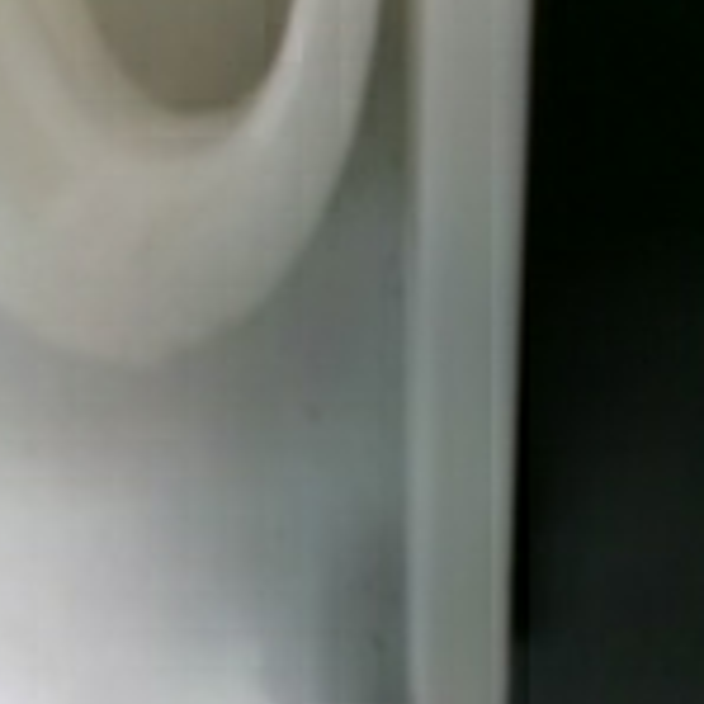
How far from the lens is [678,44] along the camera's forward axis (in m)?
0.09

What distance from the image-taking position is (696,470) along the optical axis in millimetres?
104

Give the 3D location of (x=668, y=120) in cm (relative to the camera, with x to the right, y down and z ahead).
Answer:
(4.1, -1.7, 9.5)

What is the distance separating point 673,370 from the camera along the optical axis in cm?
10.1

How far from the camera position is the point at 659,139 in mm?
96

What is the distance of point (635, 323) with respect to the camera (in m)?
0.10

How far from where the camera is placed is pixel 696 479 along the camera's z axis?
10.4 cm

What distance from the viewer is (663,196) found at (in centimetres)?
9.7

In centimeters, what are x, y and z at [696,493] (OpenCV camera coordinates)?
(4.9, 1.1, 10.4)

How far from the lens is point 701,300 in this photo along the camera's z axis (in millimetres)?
100

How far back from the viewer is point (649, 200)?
9.7 centimetres
